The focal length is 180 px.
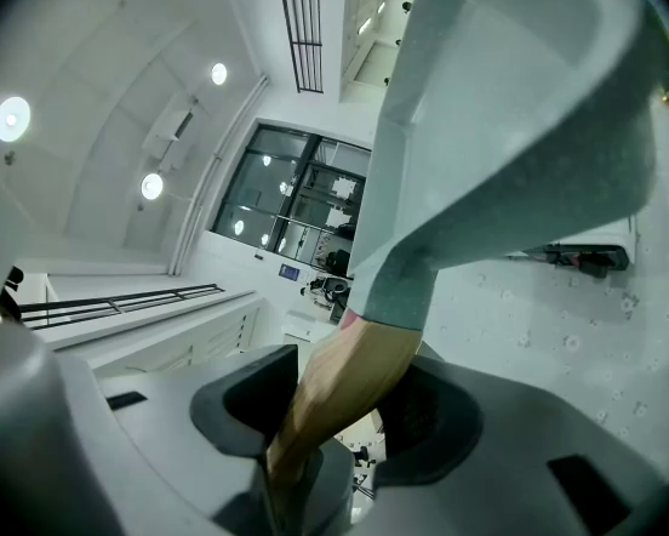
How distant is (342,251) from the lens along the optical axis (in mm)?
3567

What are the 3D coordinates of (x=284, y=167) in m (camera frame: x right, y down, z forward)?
(-1.290, -2.533, 4.191)

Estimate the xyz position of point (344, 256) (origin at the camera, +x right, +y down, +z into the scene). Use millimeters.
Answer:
(201, -225, 3561)

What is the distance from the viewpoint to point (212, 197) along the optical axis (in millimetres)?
3818

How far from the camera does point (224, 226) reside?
4128mm

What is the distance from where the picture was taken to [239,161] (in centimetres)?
413.5

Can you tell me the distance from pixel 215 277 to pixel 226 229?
3.925 feet

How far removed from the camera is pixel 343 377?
6.6cm

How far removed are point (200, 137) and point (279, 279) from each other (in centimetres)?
412.5

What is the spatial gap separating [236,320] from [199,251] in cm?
213.9

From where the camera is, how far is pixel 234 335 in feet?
11.267

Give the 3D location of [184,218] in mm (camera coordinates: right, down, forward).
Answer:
(-3538, -1113, 3531)

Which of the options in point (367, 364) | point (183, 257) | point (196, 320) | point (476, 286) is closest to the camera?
point (367, 364)

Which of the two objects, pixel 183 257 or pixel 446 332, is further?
pixel 183 257

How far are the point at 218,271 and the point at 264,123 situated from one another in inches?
162.11

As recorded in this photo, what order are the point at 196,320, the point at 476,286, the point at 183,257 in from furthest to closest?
the point at 183,257, the point at 196,320, the point at 476,286

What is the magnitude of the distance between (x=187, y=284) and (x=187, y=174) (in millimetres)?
2644

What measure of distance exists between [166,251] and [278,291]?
112.80 inches

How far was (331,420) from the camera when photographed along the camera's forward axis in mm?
66

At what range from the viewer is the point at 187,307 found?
2.010m

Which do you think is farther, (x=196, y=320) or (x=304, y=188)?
(x=304, y=188)

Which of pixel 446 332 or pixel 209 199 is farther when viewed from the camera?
pixel 209 199

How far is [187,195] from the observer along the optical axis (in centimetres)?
352.4
